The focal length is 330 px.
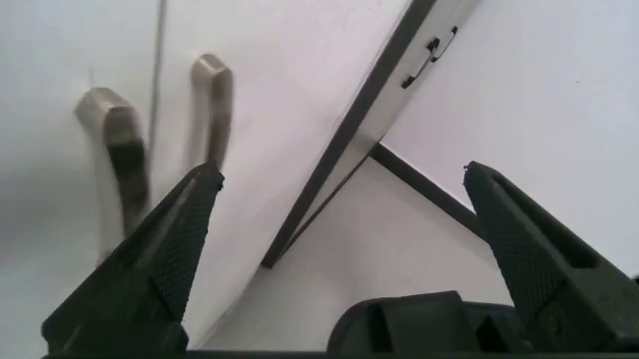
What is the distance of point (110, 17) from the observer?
0.108 m

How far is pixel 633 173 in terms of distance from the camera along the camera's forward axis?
0.841 meters

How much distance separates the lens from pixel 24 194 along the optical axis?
10.6cm

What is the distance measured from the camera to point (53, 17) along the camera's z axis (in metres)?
0.094

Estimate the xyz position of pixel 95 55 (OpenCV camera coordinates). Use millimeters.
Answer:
(-74, -43, 109)

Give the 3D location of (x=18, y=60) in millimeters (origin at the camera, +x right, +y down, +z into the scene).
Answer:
(-82, -34, 90)

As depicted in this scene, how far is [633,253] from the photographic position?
93.3 centimetres

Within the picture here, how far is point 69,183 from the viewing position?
0.393ft

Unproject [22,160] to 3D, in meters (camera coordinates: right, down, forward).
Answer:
(-0.091, -0.007, 0.100)

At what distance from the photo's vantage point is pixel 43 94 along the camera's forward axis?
9.8cm

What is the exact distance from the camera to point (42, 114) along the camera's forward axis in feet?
0.328

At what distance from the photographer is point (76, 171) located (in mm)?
120
